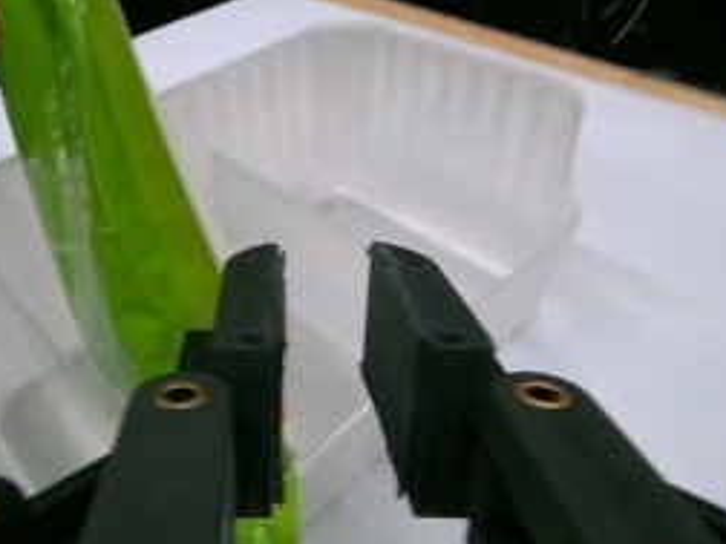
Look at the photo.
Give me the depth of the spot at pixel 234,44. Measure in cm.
48.9 cm
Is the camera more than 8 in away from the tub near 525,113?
yes
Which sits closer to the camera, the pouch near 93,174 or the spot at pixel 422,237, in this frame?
the pouch near 93,174
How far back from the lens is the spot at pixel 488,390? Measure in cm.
7.4 cm
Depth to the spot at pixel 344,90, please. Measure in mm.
303 mm
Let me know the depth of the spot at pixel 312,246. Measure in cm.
24.8 cm
